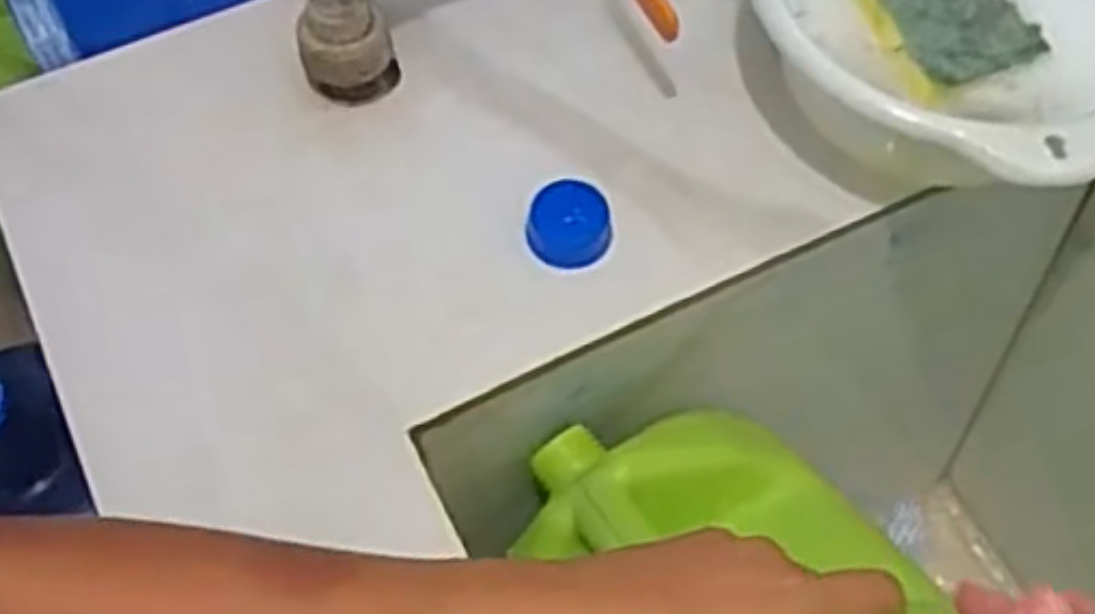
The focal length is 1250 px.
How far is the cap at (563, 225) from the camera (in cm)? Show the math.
Edge pixels: (569, 178), (569, 272)
Actual size ~ 4.5 cm
Size in pixels = 272 - 178 = 94 px
Distance from the camera = focal length * actual size / size in pixels = 1250 * 4.5 / 94 = 59.8 cm
